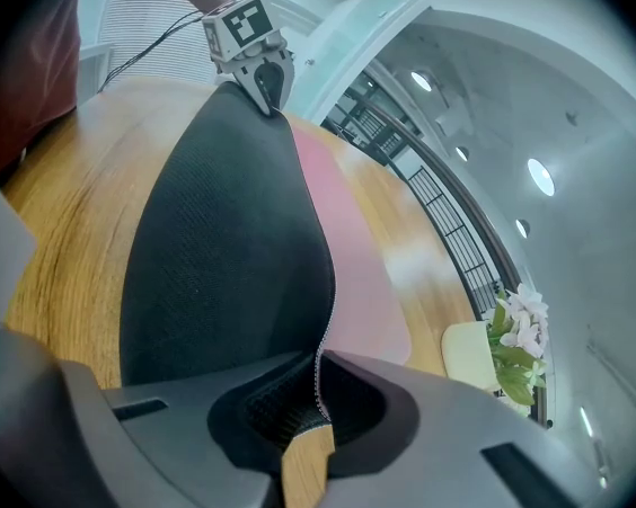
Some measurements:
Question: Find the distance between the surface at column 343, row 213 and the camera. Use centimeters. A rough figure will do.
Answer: ~23 centimeters

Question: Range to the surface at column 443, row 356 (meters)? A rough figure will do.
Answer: ~0.21 meters

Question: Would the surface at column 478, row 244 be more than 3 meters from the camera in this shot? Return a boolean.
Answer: true

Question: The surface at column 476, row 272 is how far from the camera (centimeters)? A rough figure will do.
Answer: ~388 centimeters

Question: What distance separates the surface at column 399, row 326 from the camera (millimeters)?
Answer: ~180 millimeters

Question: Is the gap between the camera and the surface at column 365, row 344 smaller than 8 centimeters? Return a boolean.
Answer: false

